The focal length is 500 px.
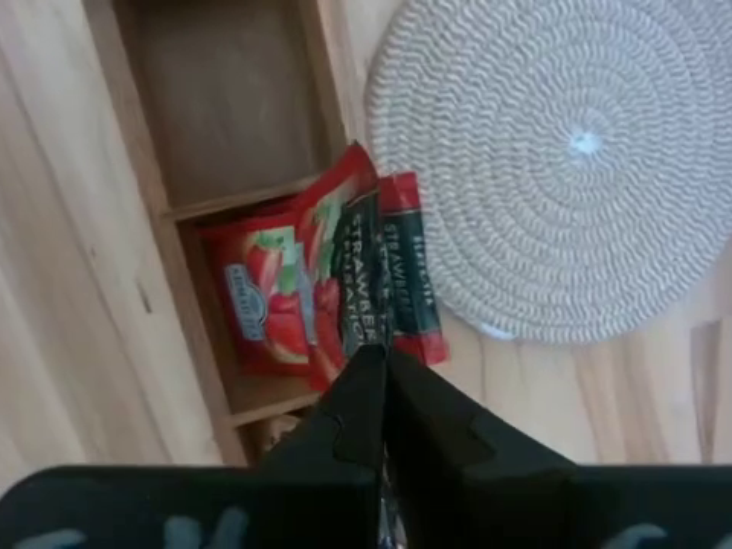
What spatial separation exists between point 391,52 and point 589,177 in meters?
0.108

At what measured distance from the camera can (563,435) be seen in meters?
0.271

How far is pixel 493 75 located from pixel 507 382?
0.481ft

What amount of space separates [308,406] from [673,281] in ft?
0.641

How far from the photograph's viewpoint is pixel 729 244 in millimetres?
270

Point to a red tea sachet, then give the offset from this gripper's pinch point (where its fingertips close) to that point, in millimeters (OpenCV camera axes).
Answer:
[287,282], offset (-31, -16, 65)

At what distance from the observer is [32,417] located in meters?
0.206

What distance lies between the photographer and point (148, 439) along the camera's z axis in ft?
0.721

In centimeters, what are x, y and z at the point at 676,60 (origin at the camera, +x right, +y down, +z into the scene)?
(14.1, -9.8, 23.4)

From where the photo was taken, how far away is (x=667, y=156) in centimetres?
24.3

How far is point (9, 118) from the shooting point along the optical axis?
0.183 metres

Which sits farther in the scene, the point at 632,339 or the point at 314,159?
the point at 632,339

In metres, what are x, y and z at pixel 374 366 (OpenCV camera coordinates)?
(0.001, 0.017, 0.093)

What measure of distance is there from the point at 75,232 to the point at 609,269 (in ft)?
0.799

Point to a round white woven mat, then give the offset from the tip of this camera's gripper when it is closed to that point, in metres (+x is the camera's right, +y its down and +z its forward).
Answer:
(577, 153), offset (0.092, -0.074, 0.122)

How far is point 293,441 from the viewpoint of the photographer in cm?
6.4

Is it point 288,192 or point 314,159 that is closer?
point 288,192

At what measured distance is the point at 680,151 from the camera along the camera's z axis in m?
0.244

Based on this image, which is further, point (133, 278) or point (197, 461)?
point (197, 461)
